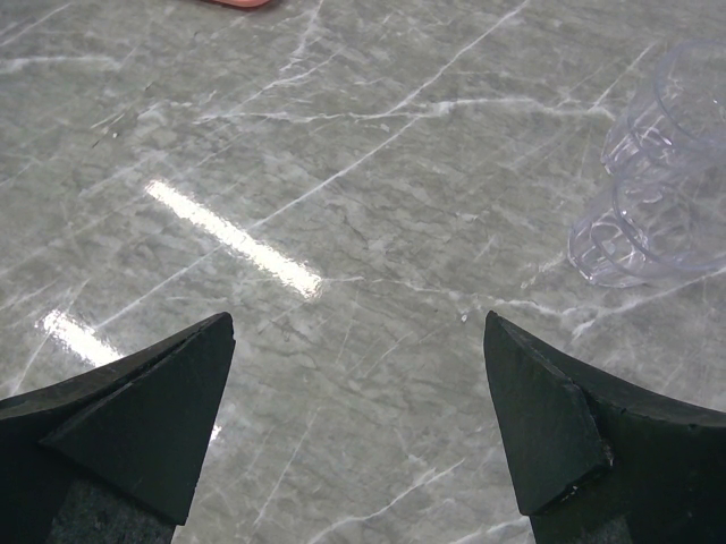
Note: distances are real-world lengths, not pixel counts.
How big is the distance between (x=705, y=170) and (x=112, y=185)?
1.638 feet

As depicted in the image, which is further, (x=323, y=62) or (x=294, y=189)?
(x=323, y=62)

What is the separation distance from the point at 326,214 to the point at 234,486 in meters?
0.211

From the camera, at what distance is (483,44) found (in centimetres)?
40.6

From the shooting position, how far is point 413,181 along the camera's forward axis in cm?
37.0

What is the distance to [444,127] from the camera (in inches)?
15.10

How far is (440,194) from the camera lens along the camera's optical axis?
1.204 feet

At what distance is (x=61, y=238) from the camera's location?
0.354 m

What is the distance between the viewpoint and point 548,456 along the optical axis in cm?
9.3

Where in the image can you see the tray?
(239,3)

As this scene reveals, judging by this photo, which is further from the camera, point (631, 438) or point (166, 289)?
point (166, 289)

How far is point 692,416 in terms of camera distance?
66 mm

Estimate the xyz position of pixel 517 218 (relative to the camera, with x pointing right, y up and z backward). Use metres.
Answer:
(0.119, 0.042, -0.363)

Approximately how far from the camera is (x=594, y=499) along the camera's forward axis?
7.4 centimetres

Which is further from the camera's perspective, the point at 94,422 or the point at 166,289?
the point at 166,289

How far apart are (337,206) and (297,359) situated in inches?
4.93

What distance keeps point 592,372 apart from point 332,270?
0.269 m

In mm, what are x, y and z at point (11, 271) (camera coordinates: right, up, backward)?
(-283, -1, -346)
